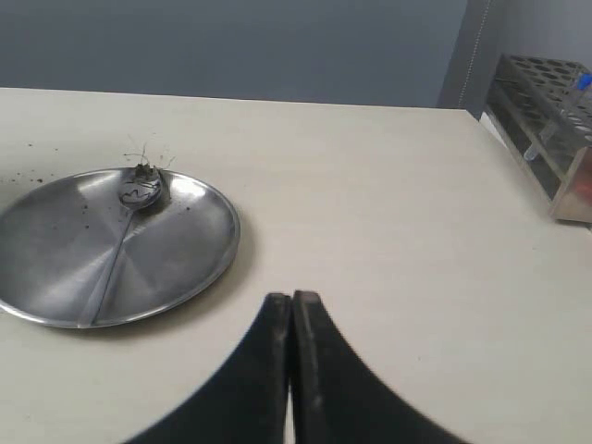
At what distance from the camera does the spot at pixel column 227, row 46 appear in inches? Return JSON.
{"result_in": 33.6}
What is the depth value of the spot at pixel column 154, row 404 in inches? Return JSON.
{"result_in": 11.2}
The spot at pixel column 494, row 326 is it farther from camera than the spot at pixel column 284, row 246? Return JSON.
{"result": false}
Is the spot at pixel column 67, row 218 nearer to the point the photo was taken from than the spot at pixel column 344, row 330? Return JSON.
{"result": false}
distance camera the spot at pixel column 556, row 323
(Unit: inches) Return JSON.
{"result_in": 14.4}
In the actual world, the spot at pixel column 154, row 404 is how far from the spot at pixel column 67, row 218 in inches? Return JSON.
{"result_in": 7.9}
